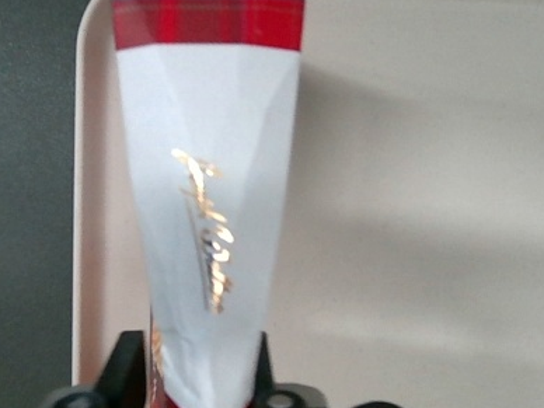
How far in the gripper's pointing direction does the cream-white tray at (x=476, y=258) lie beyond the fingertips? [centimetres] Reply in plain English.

The approach depth from the fingertips to the cream-white tray at (x=476, y=258) is about 5.6 cm.

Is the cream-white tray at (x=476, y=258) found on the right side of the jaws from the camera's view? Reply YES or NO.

YES

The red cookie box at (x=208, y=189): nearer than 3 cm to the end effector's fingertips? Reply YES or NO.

NO

